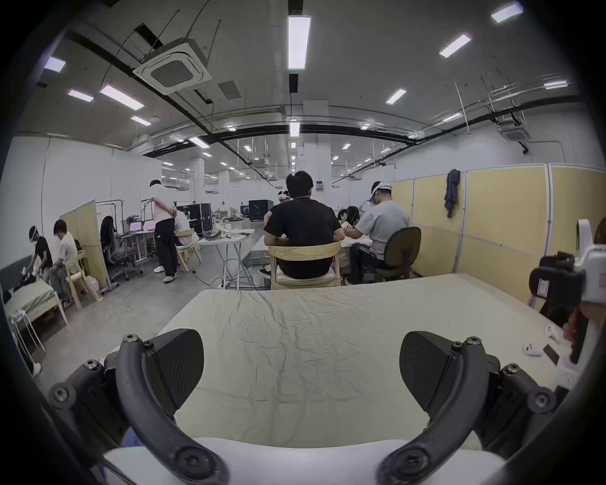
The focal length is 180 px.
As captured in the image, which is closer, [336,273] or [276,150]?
[336,273]

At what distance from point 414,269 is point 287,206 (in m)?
2.10

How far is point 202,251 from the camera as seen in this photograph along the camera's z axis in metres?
4.03

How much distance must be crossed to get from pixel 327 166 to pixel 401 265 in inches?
223.75

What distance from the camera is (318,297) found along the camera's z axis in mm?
951

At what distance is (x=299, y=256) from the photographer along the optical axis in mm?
1157

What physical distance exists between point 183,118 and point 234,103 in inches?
81.67

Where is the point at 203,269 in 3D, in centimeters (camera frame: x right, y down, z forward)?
(-170.5, 44.2, 275.5)

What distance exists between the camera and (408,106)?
5.09 metres

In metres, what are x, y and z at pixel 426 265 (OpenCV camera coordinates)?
(1.608, 0.288, 1.982)

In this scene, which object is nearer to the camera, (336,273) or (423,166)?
(336,273)

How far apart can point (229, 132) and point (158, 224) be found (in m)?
4.72

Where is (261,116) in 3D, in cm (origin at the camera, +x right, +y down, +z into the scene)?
(-145.5, -443.8, 517.7)

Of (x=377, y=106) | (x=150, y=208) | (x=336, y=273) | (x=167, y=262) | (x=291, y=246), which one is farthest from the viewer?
(x=377, y=106)

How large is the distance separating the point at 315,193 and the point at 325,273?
543.2cm

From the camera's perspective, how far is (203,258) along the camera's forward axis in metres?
3.39

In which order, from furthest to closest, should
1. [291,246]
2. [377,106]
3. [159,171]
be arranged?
[377,106] → [159,171] → [291,246]

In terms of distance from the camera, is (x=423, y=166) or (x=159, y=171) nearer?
(x=159, y=171)

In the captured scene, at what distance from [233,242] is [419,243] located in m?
1.66

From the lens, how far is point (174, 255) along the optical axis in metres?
2.36

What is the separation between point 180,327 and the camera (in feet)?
2.05

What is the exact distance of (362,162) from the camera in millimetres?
7582

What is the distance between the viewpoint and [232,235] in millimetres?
1627
